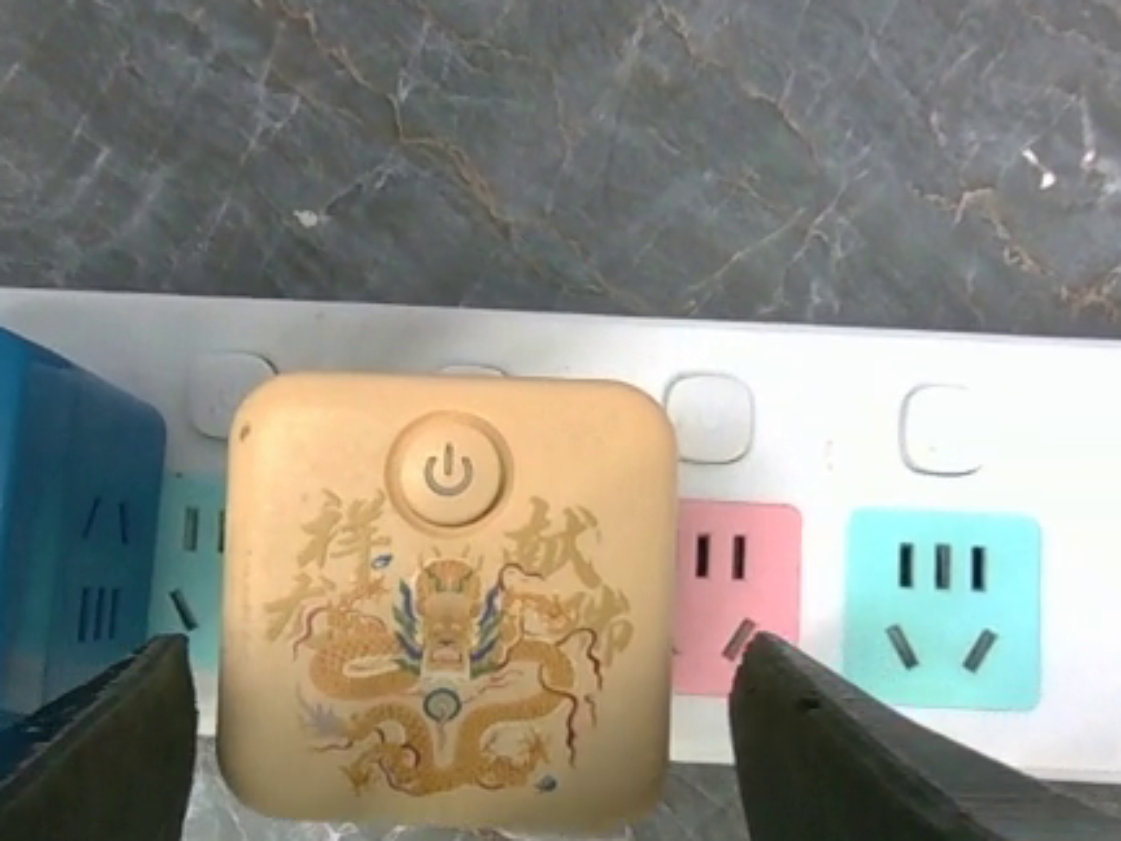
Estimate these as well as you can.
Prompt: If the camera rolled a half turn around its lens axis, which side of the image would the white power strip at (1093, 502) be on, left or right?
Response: Left

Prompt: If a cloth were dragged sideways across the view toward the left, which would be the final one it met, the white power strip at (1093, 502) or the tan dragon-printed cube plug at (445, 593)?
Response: The tan dragon-printed cube plug

